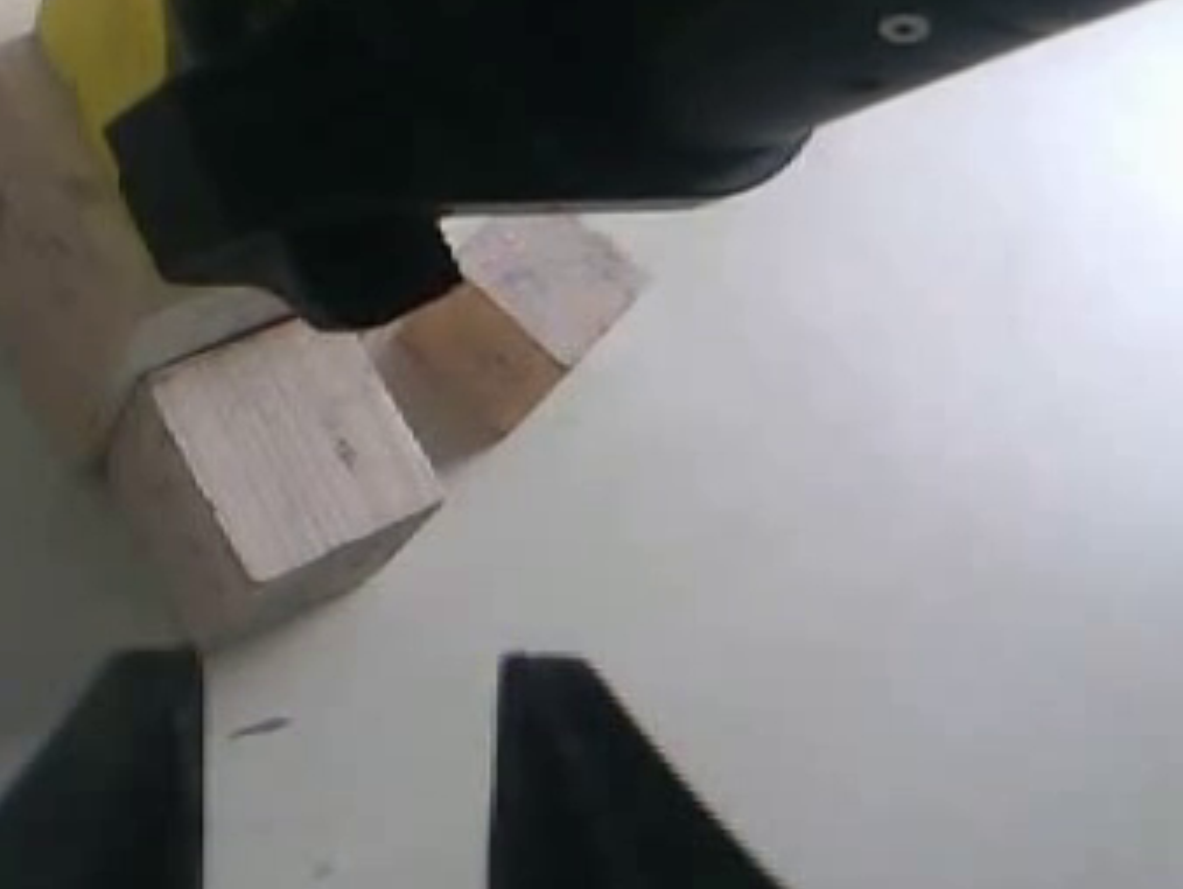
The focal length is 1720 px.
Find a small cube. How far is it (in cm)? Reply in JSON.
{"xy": [267, 467], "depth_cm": 35.7}
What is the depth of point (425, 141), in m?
0.23
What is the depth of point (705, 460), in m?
0.45
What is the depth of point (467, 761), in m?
0.39
